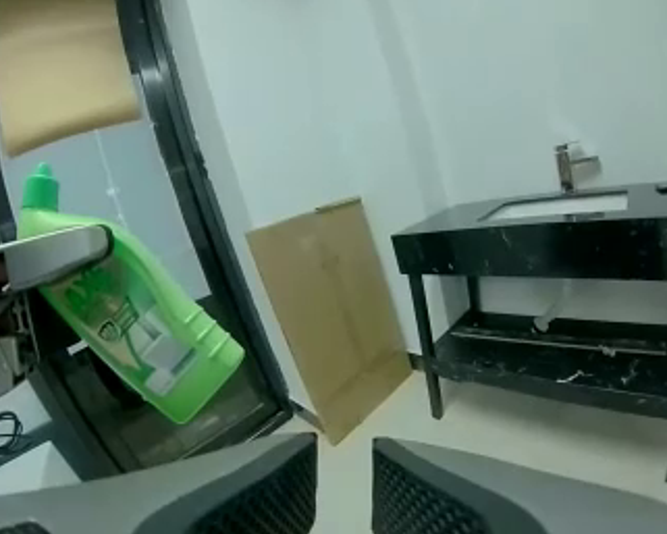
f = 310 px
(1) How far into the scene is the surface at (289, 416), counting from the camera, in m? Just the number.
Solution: 1.541
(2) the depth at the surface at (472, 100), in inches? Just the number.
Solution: 43.9
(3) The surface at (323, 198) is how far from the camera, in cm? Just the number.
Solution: 133.6
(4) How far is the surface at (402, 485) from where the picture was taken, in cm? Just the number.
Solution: 7.9
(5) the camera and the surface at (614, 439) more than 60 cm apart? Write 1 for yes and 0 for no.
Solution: 1
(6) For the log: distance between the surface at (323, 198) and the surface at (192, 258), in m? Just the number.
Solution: 0.632
